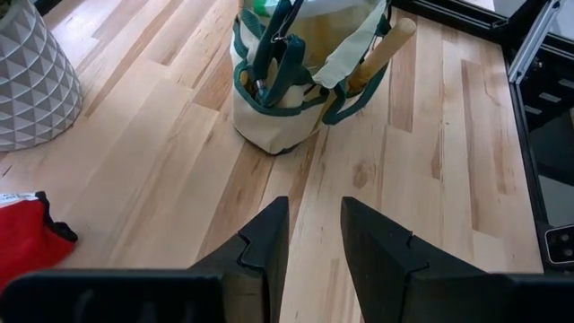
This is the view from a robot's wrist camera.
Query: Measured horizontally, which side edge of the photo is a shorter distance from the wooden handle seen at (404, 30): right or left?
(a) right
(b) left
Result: a
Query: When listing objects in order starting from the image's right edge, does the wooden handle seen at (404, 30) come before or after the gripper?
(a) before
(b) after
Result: a
